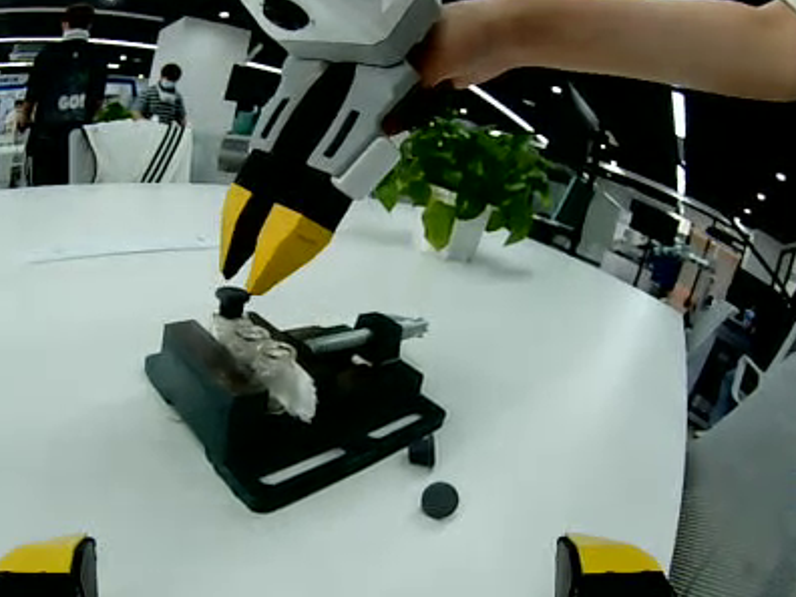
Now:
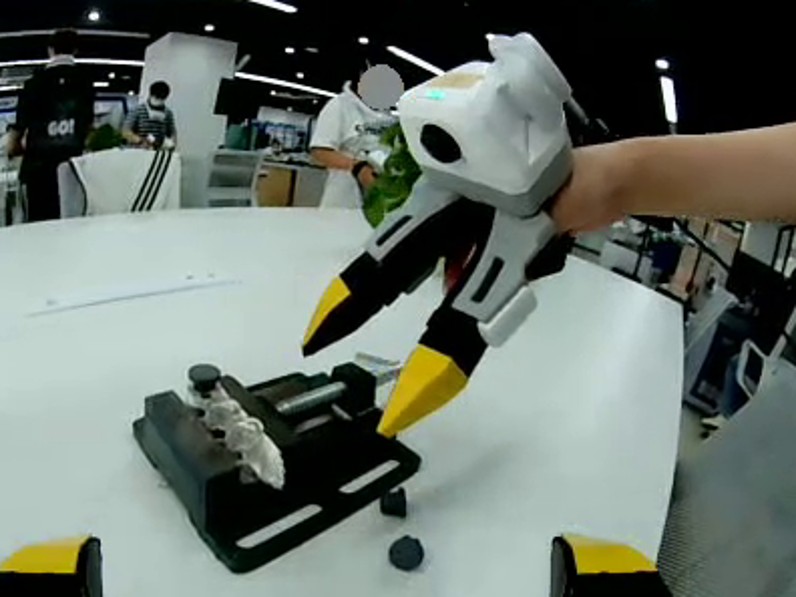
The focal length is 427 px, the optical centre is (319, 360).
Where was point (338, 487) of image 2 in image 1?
[366, 432]
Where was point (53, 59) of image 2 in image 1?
[67, 34]
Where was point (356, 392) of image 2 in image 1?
[381, 341]
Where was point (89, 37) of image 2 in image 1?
[103, 16]
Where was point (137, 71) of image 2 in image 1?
[149, 54]
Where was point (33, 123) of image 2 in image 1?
[43, 97]
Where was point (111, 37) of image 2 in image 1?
[125, 18]
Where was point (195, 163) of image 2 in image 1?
[206, 143]
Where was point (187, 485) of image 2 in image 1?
[207, 412]
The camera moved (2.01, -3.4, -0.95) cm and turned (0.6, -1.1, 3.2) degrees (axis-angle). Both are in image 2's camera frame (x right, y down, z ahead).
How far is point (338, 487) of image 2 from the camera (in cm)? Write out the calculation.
In image 1: (366, 432)
Lens distortion: small
Corrected for the turn = (366, 432) rotated by (-0.6, 1.1, -3.2) degrees = (378, 434)
Disparity in y = 434 - 487 = -53 px
Pixels from centre = 434 - 360 = 74 px
Depth = (focal length * move down - pixels from centre * move ahead) / disparity = (427 * (-3.4) - 74 * (-0.95)) / (-53) = (-1451.8 - (-70.3)) / (-53) = -1381.5 / (-53) = 26.1 cm
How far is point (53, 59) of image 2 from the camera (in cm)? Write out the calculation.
In image 1: (67, 34)
Lens distortion: too large to triangulate
Depth ~ 141.8 cm
